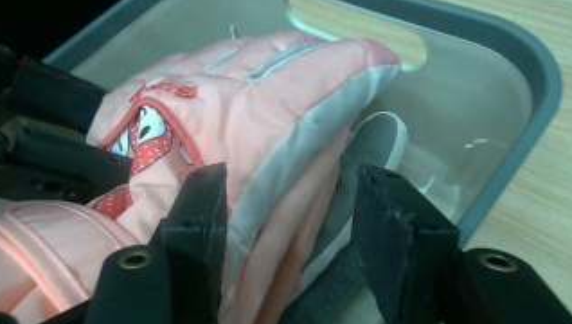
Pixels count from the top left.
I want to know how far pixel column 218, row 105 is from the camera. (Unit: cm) Roughly 11.8 cm.
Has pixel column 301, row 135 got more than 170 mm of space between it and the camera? No.
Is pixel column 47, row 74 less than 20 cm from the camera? Yes.
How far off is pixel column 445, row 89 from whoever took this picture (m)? Roughly 0.187 m.
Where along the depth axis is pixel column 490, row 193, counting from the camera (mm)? Roughly 117 mm.
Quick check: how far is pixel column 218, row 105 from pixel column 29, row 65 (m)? Roughly 0.097 m.
